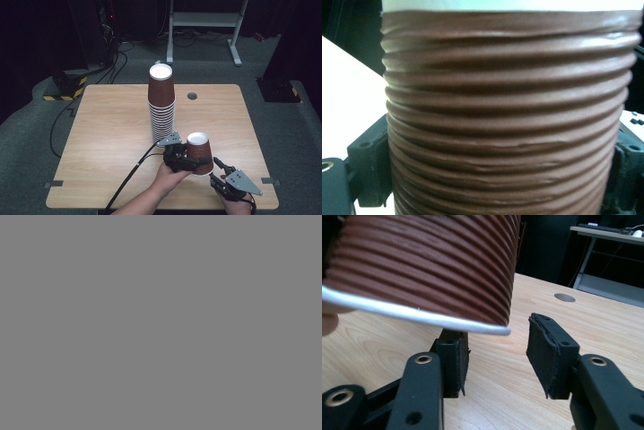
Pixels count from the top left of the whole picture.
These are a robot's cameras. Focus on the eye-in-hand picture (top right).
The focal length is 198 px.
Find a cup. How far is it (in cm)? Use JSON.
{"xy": [506, 113], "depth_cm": 4.6}
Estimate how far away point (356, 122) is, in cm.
28.1
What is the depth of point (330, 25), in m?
0.923
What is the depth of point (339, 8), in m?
0.889
